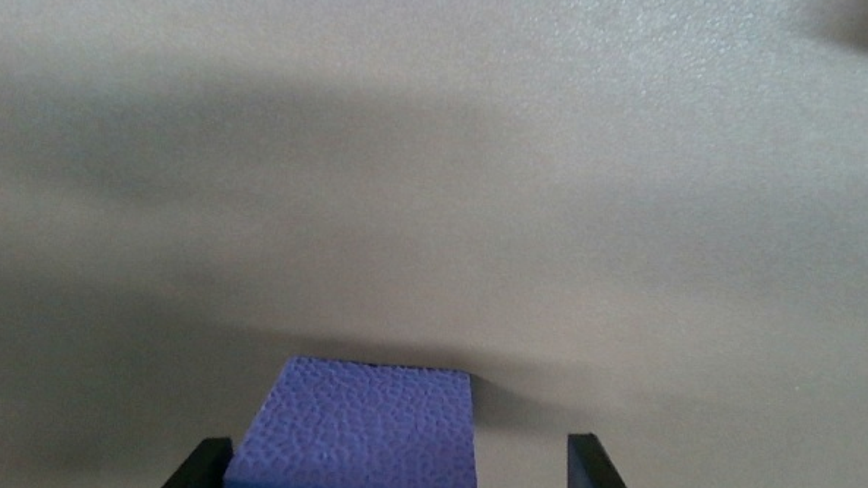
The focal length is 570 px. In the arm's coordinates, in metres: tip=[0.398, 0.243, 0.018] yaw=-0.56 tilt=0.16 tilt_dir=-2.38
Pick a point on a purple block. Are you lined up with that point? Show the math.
Purple block: pixel (350, 479)
Spot straight below the gripper: (402, 443)
Error right in the picture: about -0.010 m
Error up in the picture: about 0.012 m (as if seen from straight overhead; perspective puts the point's pixel below the landing spot)
Picture right, in the arm's axes = (cos(yaw), sin(yaw)) = (cos(-0.56), sin(-0.56)) = (0.847, -0.531)
Picture up, in the arm's axes = (-sin(yaw), cos(yaw)) = (0.531, 0.847)
Move = error right * picture right + error up * picture up = -0.010 * (0.847, -0.531) + 0.012 * (0.531, 0.847) = (-0.002, 0.015) m
New position = tip + move = (0.398, 0.243) + (-0.002, 0.015) = (0.396, 0.258) m
Distance to move = sqrt((-0.002)^2 + 0.015^2) = 0.015 m
Lined up (within 0.02 m)? 0.015 < 0.02, so yes
